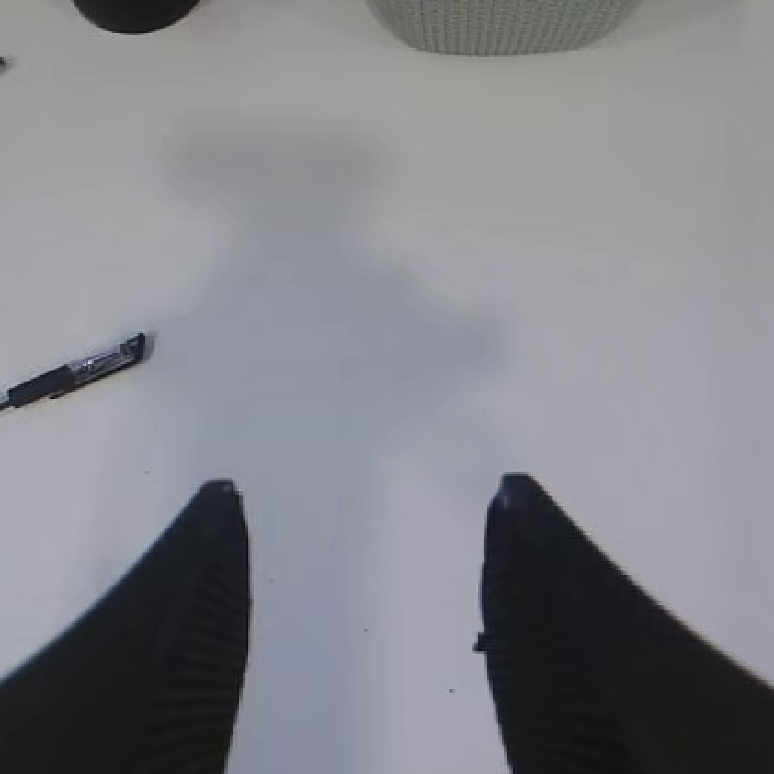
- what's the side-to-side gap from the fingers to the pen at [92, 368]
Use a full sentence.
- The left-right offset of the pen at [92, 368] with respect to the end effector is 12.1 cm left.
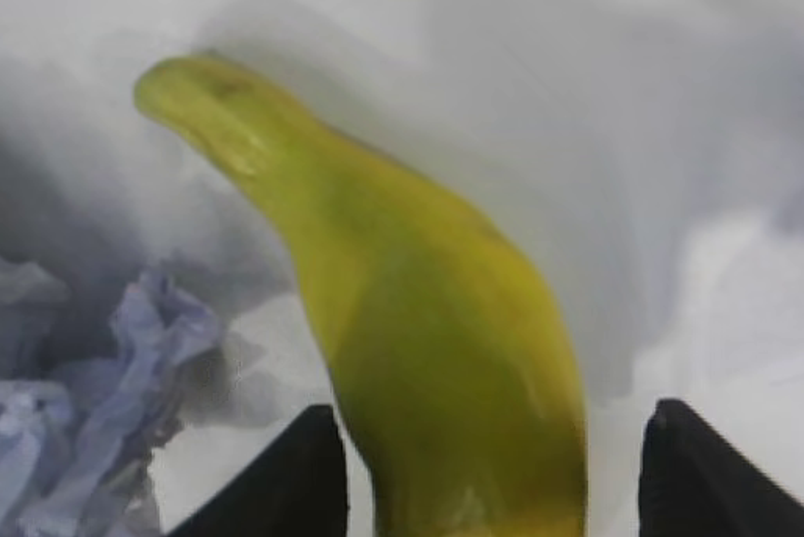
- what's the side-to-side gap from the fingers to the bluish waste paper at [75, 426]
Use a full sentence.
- The left-right offset of the bluish waste paper at [75, 426] with respect to the end effector is 5.5 cm left.
